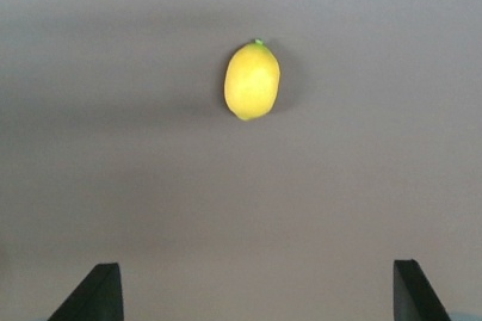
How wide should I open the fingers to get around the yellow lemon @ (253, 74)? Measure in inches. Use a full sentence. Edge to edge, the yellow lemon @ (253, 74) spans 2.3in.
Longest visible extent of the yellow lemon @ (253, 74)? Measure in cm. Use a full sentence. Lengthwise, the yellow lemon @ (253, 74) comes in at around 8.5cm.
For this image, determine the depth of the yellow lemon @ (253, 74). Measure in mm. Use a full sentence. The yellow lemon @ (253, 74) is at a depth of 500mm.
